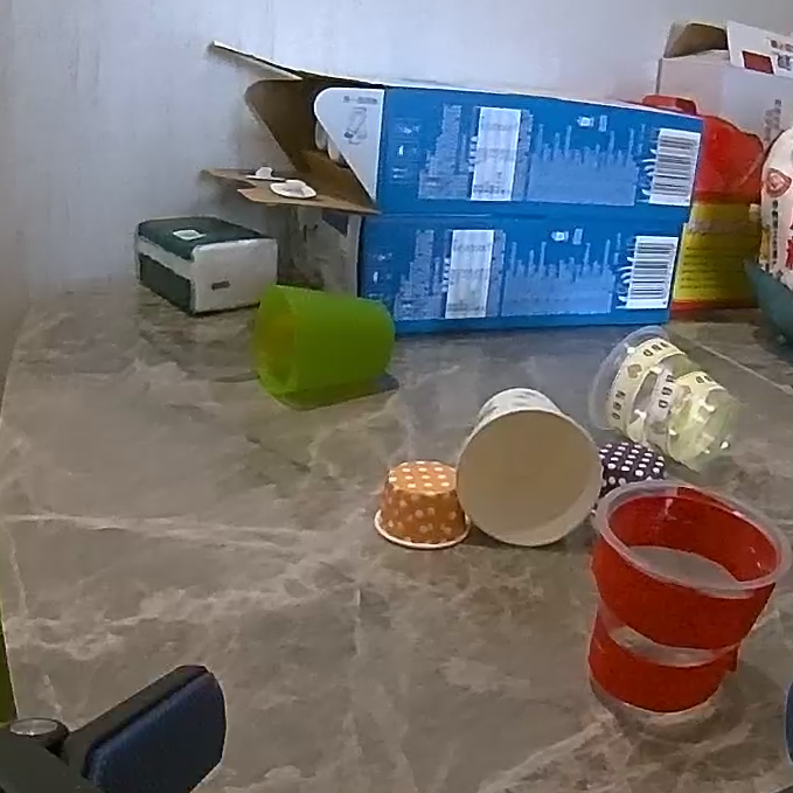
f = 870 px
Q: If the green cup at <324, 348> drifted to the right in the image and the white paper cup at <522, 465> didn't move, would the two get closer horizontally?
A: yes
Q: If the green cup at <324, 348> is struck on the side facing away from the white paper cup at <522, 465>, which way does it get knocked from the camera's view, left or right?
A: right
